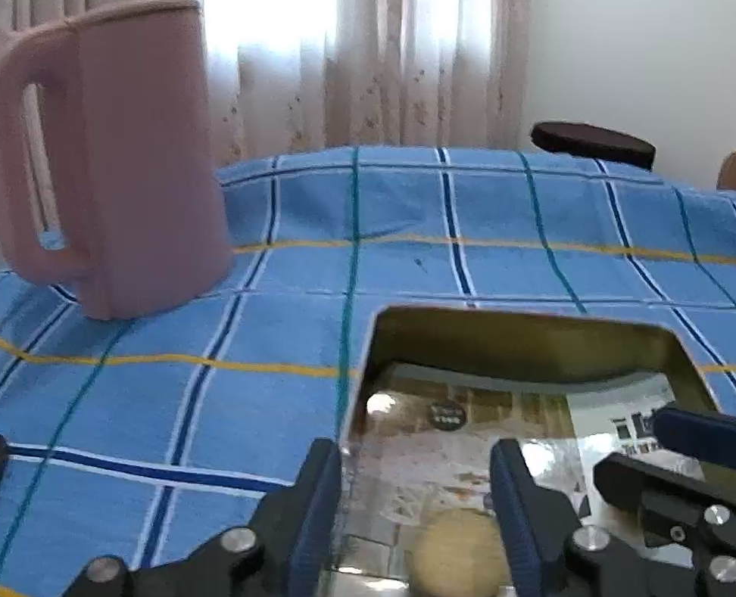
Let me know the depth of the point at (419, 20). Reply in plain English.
Its depth is about 146.0 cm.
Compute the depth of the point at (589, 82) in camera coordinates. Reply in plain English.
I'd estimate 210.7 cm.
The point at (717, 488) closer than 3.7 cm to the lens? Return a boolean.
False
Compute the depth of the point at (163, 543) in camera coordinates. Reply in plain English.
15.1 cm.
